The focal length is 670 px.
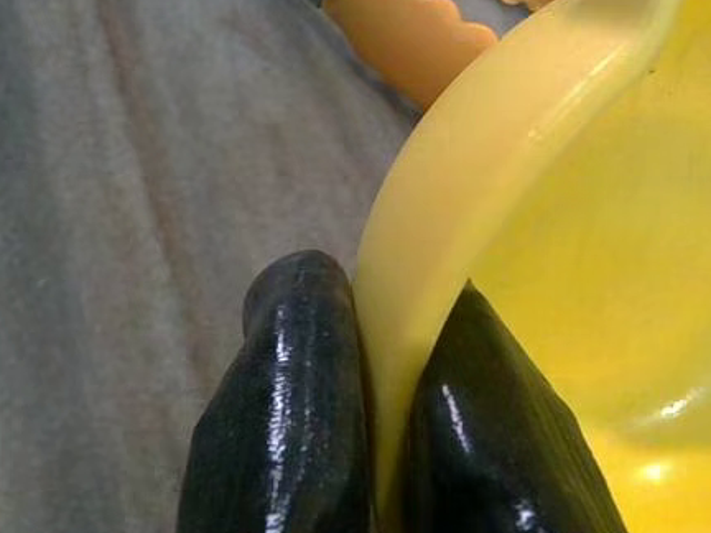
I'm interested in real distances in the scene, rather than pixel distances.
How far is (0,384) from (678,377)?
0.409 ft

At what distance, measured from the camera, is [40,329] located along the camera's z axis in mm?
115

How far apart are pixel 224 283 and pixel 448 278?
0.078m

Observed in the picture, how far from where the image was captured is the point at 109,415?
0.372 feet

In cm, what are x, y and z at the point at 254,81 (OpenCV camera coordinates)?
(-2.5, -4.5, 16.2)

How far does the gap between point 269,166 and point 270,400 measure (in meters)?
0.097

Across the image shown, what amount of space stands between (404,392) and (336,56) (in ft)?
0.425

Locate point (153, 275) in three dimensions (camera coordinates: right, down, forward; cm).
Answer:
(-3.9, 0.2, 12.8)

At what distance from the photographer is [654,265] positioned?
4.75 inches

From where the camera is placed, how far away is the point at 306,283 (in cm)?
7.4

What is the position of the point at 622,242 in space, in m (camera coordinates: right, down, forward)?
(0.046, -0.004, 0.116)

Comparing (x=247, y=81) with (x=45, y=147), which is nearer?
(x=45, y=147)

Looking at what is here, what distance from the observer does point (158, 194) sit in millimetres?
137

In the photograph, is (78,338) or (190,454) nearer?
(190,454)

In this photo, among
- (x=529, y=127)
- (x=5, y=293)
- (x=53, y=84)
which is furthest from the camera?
(x=53, y=84)

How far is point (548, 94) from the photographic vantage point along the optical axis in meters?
0.062

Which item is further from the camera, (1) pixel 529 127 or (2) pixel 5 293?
(2) pixel 5 293

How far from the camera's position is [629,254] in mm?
118

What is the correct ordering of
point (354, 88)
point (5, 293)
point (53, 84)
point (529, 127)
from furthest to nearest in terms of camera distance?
point (354, 88) > point (53, 84) > point (5, 293) > point (529, 127)

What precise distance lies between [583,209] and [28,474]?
98mm

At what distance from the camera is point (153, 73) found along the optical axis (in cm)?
15.1

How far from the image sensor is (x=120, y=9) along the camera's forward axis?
156 millimetres

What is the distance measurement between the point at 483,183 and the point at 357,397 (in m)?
0.023
